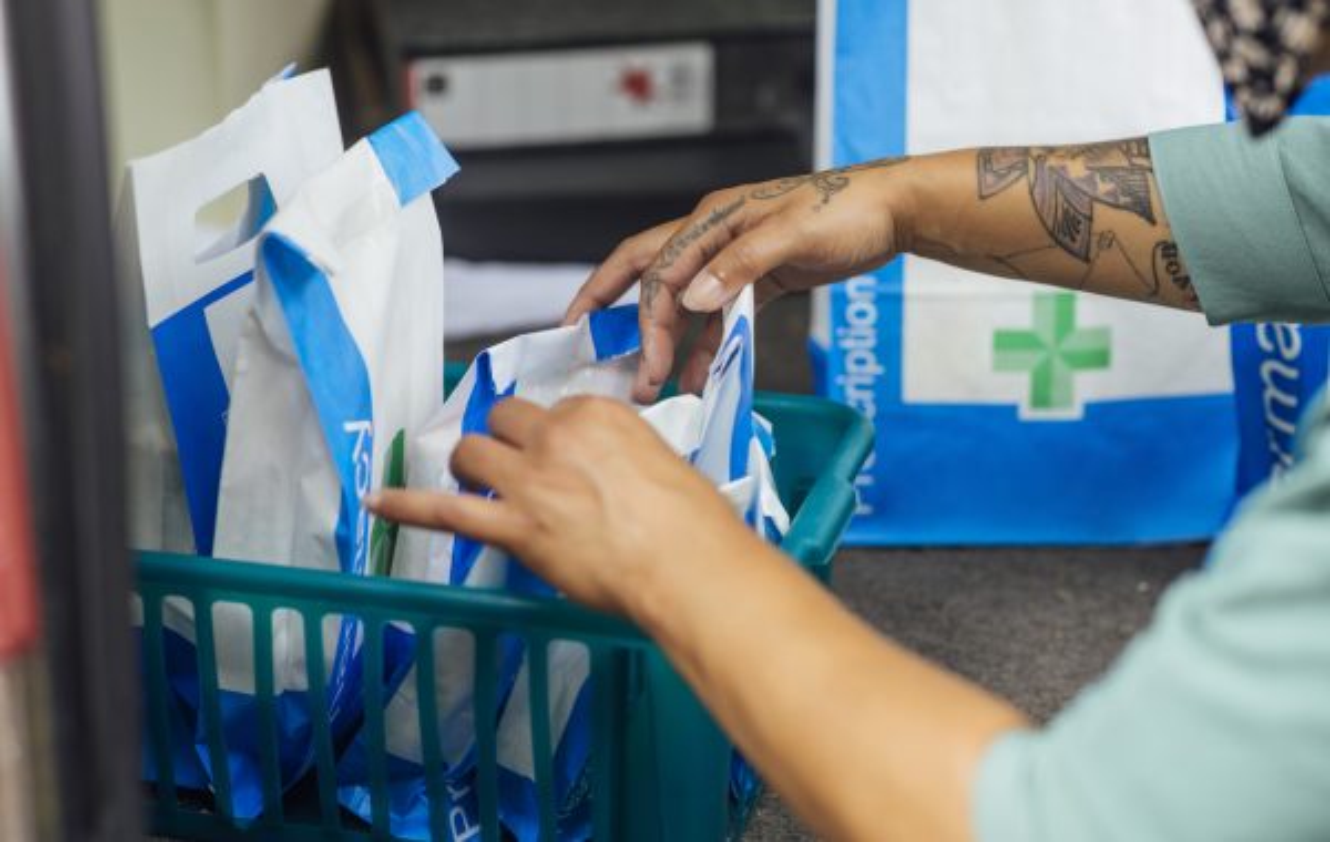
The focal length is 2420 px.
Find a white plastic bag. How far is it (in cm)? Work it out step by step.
Position in the image: (202, 331)
Edges: (149, 776), (275, 78)
Size in the image = √((275 - 149)² + (776 - 78)²) = 709 px
Actual size ≈ 33.0 cm
Distance = focal length · actual size / size in the image = 2420 · 33.0 / 709 = 112.6 cm
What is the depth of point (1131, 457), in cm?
152.7
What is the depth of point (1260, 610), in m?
0.809
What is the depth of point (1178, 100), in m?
1.471
